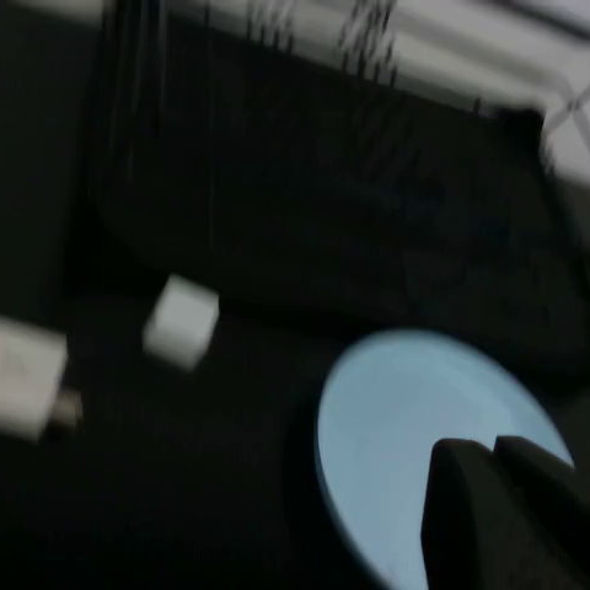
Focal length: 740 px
The small white cube at pixel (x=182, y=322) would vanish from the frame earliest under a pan in which direction, right or left?
right

Should a rope on the small white cube at pixel (x=182, y=322) be pulled leftwards to centre it in the frame?
no

